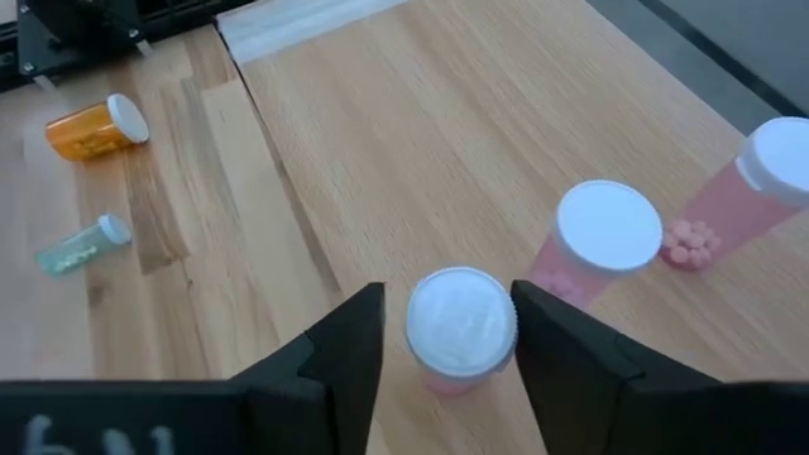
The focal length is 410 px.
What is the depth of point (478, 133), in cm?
19.5
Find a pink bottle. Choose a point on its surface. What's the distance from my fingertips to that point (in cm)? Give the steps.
Where the fingertips would meet: pixel (449, 300), depth ≈ 10.9 cm
Pink bottle: pixel (460, 331), depth ≈ 9.2 cm
Ahead = object depth - fingertip depth = 9.2 - 10.9 = -1.7 cm
Right of the fingertips ≈ 0.1 cm
Down from the fingertips ≈ 0.4 cm
Total distance = sqrt(ahead^2 + right^2 + down^2) = sqrt((-1.7)^2 + 0.1^2 + 0.4^2) = 1.7 cm
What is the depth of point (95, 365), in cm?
29.9
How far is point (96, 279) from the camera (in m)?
0.33
